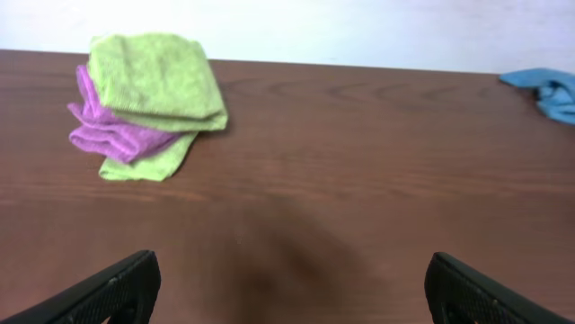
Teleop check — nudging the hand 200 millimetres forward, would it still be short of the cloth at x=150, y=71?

yes

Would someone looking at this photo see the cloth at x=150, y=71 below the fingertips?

No.

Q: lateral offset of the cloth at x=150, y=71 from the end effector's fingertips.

Looks like 17.0 centimetres to the left.

